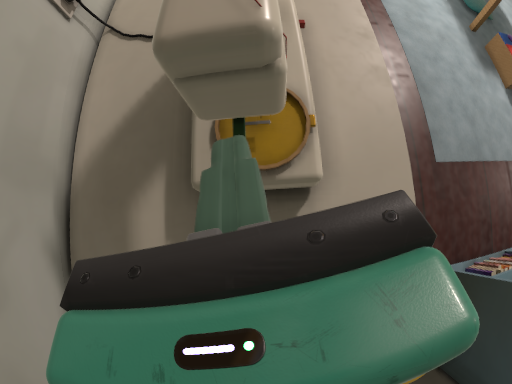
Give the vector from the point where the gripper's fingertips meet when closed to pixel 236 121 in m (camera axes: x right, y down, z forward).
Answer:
(-0.004, -0.043, 0.084)

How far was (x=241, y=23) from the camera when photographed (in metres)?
0.12

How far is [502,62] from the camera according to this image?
99.9cm

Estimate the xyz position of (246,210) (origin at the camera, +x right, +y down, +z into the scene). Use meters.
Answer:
(-0.003, 0.007, 0.092)

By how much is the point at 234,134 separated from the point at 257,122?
55 millimetres

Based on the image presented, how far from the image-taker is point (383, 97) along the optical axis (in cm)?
34.2

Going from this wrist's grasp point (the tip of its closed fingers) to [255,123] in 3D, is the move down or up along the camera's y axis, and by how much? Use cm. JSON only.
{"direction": "up", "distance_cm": 5.2}

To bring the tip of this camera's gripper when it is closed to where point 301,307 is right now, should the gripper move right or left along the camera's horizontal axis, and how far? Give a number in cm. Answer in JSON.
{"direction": "right", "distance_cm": 2.3}

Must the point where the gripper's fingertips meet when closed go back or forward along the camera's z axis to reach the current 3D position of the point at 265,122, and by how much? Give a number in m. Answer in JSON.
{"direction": "forward", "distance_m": 0.126}

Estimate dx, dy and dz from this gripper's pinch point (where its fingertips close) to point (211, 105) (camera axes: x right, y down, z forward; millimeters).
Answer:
(-20, -43, 37)

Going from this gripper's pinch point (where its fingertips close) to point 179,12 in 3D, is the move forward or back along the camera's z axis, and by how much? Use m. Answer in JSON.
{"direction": "back", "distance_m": 0.025}

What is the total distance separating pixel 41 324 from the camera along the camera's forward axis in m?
0.26

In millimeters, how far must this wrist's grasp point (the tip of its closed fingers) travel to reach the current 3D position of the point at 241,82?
50

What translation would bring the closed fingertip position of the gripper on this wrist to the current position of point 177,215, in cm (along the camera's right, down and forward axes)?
(-9.6, 5.7, 19.3)

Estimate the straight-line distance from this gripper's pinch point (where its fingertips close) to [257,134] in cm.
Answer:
15.2

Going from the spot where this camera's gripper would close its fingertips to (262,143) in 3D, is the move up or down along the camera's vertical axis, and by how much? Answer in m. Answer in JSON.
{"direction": "up", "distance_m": 0.033}

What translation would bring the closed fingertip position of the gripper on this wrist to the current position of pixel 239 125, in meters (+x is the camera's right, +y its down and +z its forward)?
(-0.001, -0.039, 0.083)

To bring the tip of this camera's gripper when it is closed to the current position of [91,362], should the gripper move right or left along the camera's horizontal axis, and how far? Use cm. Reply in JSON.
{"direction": "left", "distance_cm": 2.5}
